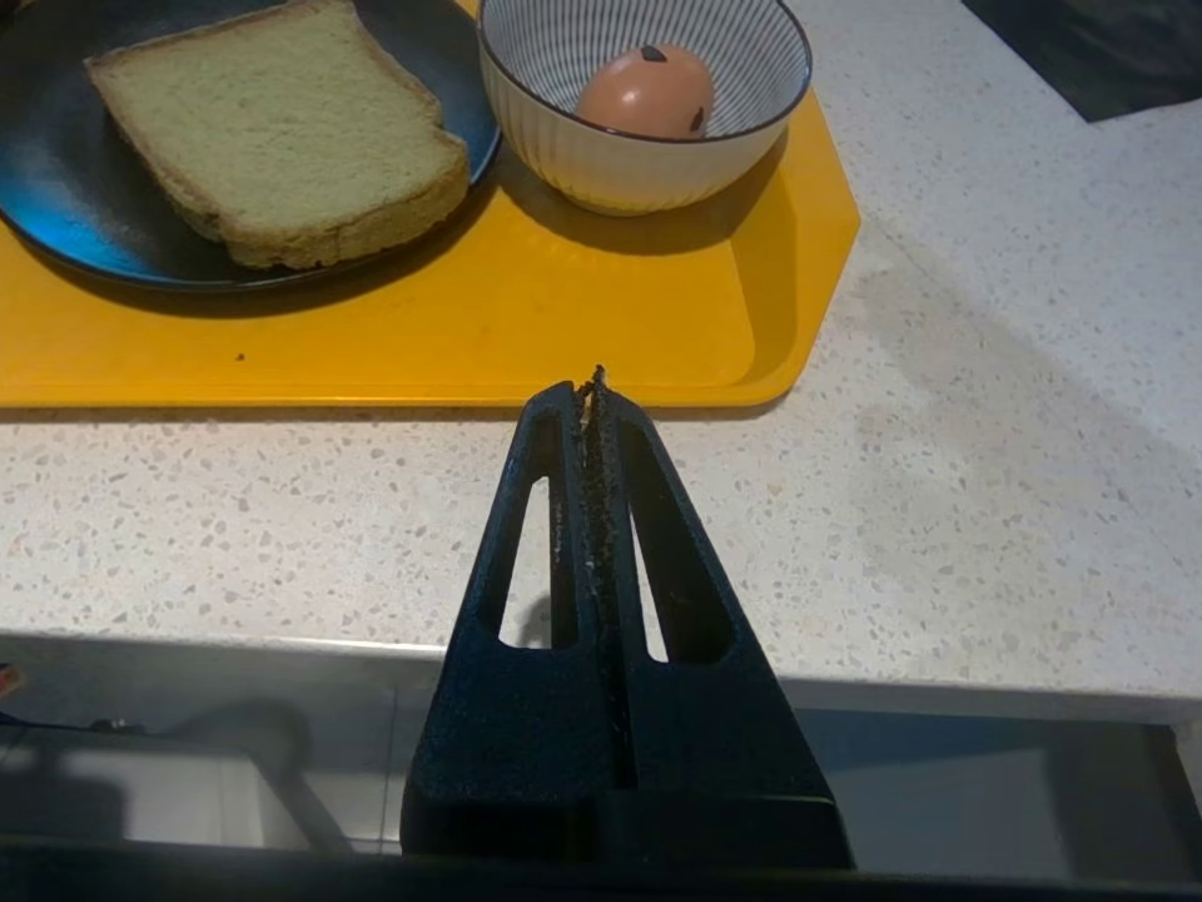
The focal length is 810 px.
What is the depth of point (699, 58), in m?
0.30
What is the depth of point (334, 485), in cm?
25.8
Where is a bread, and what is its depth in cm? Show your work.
Pixel: (279, 123)
Opposite edges: (154, 176), (435, 99)
Span in pixels = √((435 − 154)² + (176 − 99)²) = 291 px
True span ≈ 10.1 cm
Depth = focal length × true span ÷ span in pixels = 810 × 10.1 ÷ 291 = 28.1 cm
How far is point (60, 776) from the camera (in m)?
0.79
